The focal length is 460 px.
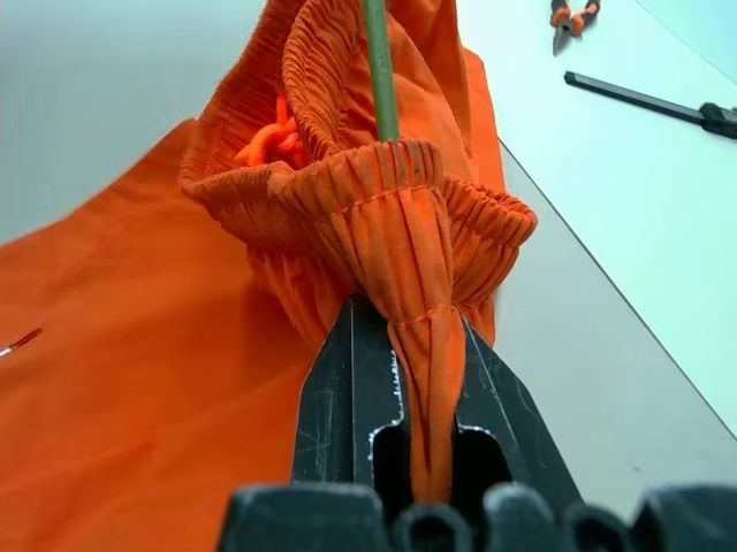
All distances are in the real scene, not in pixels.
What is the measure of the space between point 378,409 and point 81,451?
0.598 feet

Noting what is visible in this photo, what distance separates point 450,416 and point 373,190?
3.6cm

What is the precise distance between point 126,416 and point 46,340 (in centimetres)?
4.9

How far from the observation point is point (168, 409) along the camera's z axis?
20.2 cm

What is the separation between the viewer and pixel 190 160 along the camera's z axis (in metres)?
0.15

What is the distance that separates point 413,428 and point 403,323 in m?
0.02

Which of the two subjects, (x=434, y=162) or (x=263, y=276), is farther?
(x=263, y=276)

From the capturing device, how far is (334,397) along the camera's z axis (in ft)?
0.21

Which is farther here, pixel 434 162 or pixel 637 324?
pixel 637 324

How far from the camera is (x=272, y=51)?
0.481 ft

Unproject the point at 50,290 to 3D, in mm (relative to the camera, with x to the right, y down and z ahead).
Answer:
(-148, 9, 212)

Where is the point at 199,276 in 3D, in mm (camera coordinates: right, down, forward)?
(-84, 2, 233)

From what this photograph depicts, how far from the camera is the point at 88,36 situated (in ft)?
1.10

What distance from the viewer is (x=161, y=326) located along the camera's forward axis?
0.21 metres

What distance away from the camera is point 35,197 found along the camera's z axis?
25.2 centimetres

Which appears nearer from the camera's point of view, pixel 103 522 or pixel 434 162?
pixel 434 162

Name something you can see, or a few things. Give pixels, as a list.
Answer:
- wire [378,68]

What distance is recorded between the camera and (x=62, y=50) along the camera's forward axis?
0.32 m
